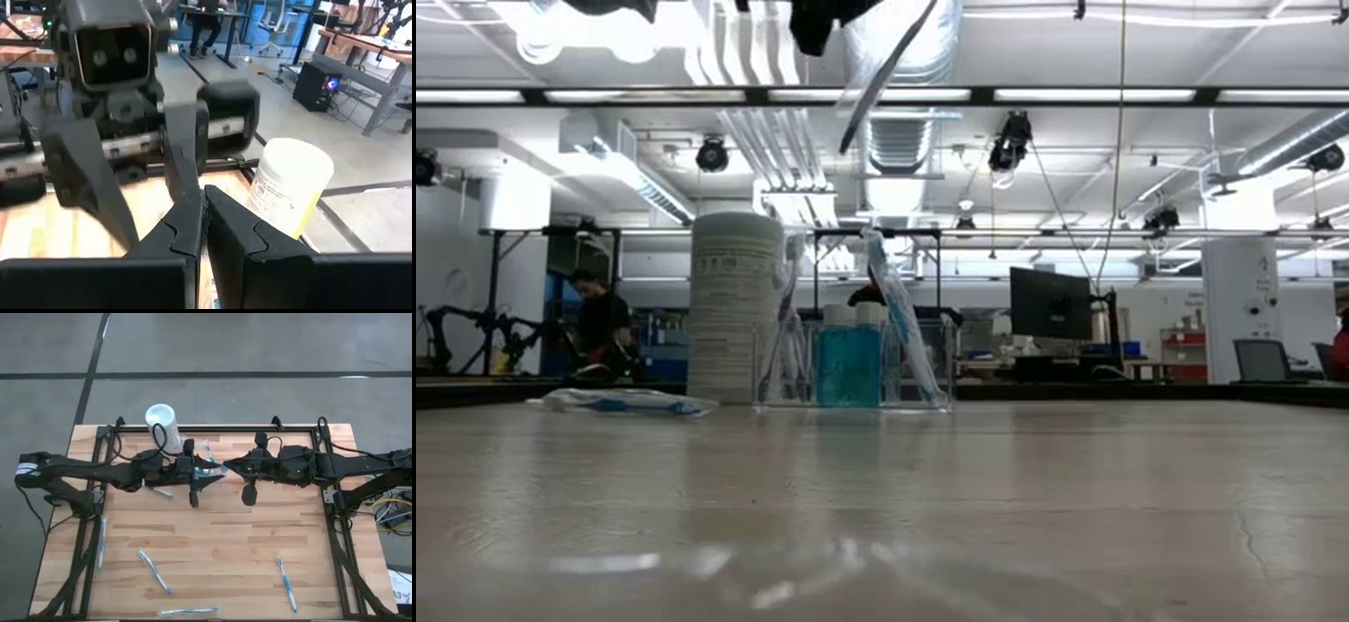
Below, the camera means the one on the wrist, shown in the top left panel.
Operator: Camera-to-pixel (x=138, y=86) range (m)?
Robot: About 0.180 m.
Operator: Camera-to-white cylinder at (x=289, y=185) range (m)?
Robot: About 0.415 m.
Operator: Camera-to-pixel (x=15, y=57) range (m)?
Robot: About 1.274 m.
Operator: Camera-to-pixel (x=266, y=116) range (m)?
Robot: About 3.166 m.
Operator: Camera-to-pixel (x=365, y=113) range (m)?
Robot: About 3.405 m.
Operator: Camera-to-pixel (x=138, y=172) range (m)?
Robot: About 0.196 m.
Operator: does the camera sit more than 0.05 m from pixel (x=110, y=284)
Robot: No.
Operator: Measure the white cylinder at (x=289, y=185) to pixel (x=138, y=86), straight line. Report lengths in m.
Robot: About 0.300 m.
